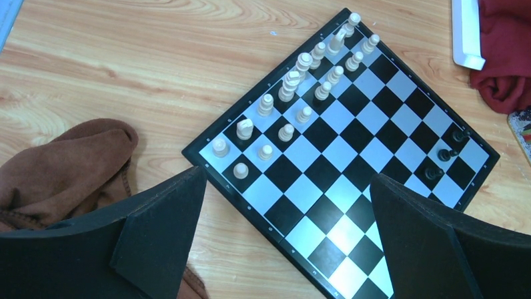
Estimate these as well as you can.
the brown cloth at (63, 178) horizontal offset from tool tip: Left 21.0cm
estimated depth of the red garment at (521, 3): 35.9cm
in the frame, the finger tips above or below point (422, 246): Above
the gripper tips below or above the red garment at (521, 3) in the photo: Below
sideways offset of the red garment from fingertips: Right 29.0cm
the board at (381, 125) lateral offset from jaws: Right 11.2cm
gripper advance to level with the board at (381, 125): 16.1cm
